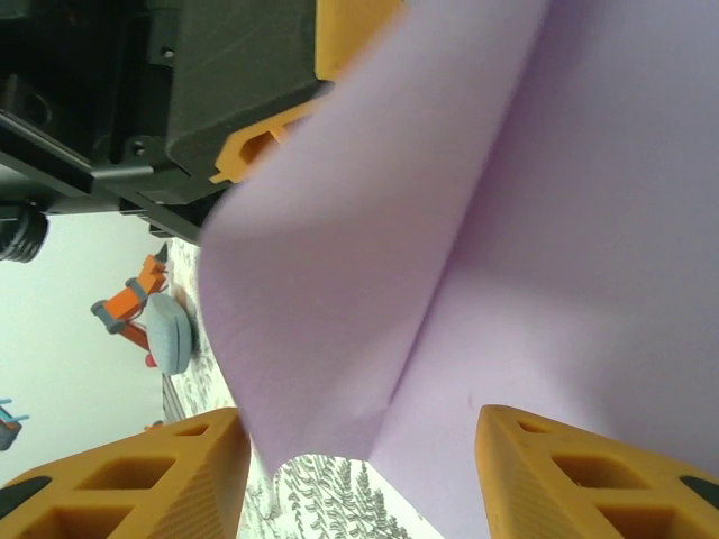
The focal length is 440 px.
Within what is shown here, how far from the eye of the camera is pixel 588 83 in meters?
0.10

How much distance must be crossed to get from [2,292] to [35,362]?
0.10 metres

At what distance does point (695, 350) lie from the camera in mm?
81

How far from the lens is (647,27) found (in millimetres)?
85

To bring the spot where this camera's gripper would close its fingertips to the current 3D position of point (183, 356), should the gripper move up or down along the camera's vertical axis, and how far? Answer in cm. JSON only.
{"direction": "down", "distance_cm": 5.3}

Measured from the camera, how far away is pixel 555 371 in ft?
0.35

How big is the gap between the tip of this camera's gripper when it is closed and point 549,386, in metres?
0.05

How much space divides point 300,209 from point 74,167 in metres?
0.06

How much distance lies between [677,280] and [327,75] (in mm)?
79

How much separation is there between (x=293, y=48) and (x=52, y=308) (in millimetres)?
635

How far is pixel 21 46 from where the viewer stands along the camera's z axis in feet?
0.30

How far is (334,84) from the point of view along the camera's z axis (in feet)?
0.30

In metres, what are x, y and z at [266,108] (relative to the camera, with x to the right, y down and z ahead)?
(-0.020, -0.034, 0.093)

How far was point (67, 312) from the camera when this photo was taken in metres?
0.59

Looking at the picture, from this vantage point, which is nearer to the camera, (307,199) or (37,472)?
(37,472)

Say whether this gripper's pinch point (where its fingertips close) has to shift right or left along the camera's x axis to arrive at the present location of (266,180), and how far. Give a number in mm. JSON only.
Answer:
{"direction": "left", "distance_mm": 18}

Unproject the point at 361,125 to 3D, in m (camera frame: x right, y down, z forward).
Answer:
(0.000, -0.029, 0.089)

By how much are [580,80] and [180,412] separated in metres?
0.59

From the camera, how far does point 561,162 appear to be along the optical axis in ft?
0.34

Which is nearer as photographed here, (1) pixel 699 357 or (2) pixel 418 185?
(1) pixel 699 357

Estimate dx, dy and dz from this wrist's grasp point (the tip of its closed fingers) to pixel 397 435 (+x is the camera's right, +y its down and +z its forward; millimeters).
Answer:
(13, 27, 70)

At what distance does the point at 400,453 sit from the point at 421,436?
1.7 centimetres

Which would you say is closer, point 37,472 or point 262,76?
point 37,472

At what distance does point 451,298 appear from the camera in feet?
0.44

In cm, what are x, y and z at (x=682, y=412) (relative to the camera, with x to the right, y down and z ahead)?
(6.1, 2.7, 8.4)
